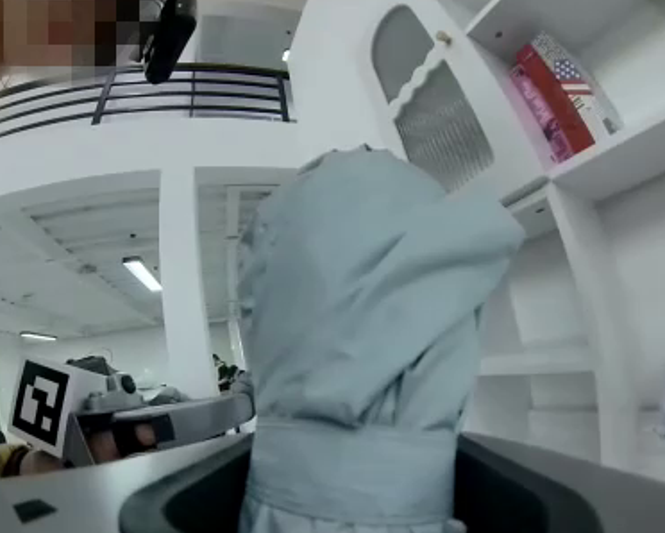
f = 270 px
Question: What depth would a depth sensor at the camera report for the red box near (562, 97)?
Answer: approximately 29.9 cm

Question: Quick sanity check: the spot at (456, 347) more than 10 cm out from the camera? (yes/no)
Answer: no

Question: Check which of the spot at (197, 160) and the spot at (403, 363) is farther from the camera.
Answer: the spot at (197, 160)

Question: What's the distance from my viewpoint to the spot at (546, 406)?
Answer: approximately 46.9 cm

Question: Estimate how far from the lens the spot at (533, 163) is.
Answer: approximately 29.5 cm

